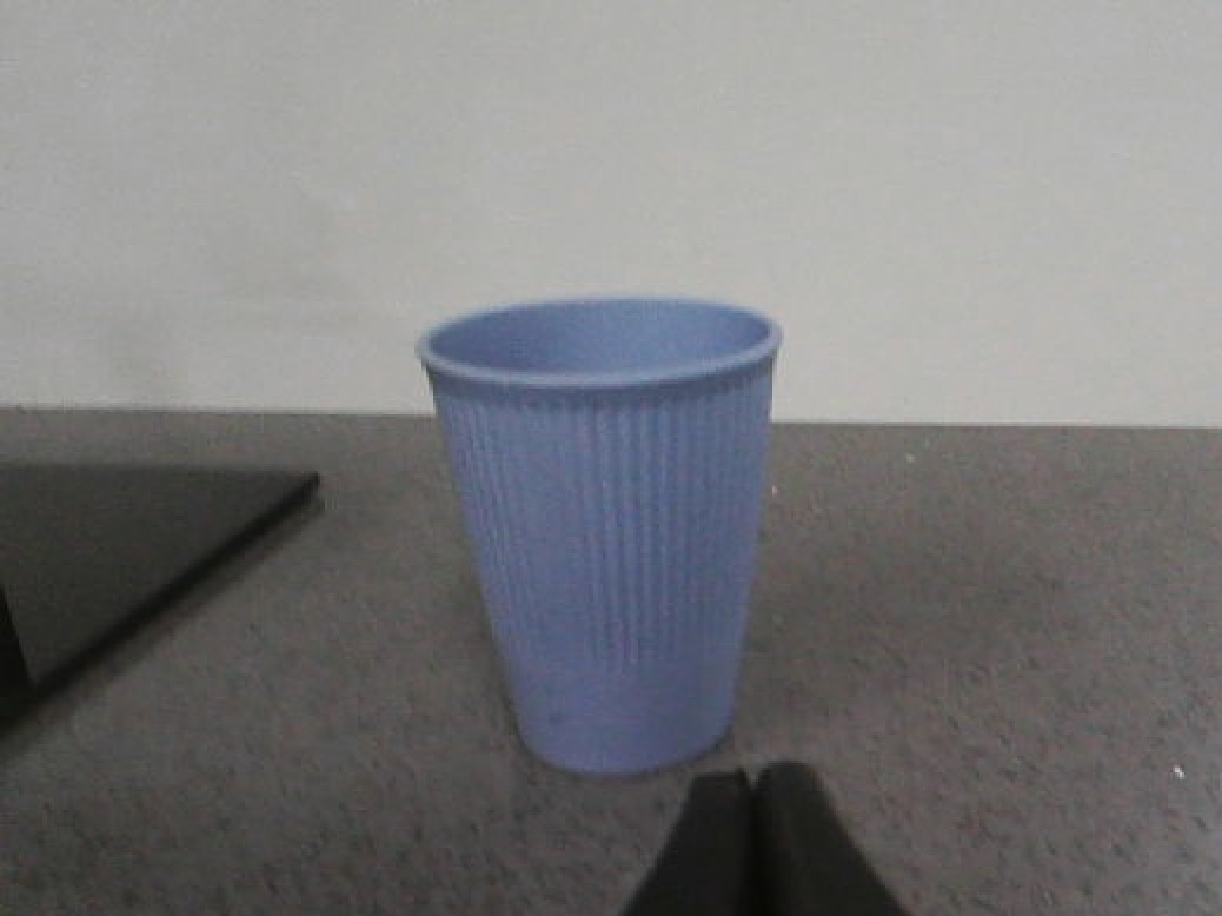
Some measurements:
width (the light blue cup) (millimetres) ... 65
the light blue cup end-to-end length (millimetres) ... 120
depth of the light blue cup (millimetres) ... 232
